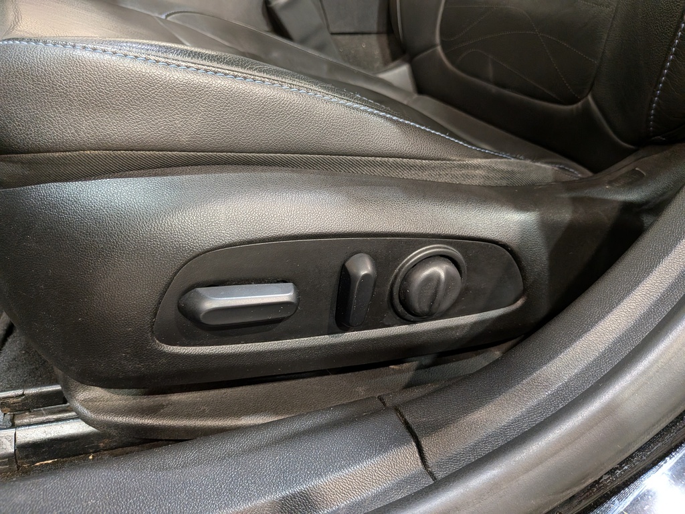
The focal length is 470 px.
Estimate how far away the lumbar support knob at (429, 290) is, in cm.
34.8
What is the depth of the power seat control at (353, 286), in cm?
32.6
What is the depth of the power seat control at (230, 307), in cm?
30.1
